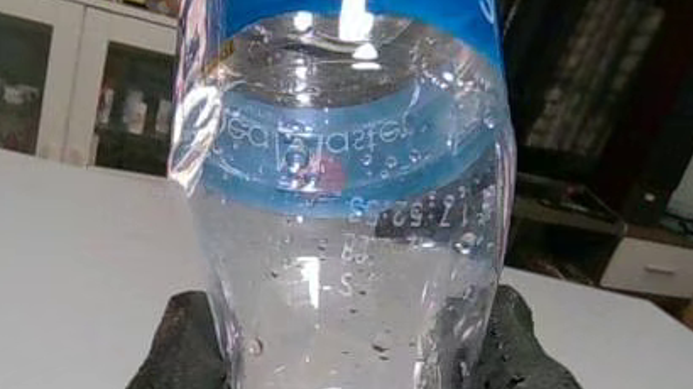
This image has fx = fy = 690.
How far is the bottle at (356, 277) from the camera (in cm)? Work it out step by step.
Actual size ~ 3.6 cm
Edges: (212, 277), (497, 277)
Size in pixels = 497 - 212 = 285 px
Distance = focal length * actual size / size in pixels = 690 * 3.6 / 285 = 8.7 cm
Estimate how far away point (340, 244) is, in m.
0.084
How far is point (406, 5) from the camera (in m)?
0.086
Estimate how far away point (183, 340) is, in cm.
8.5
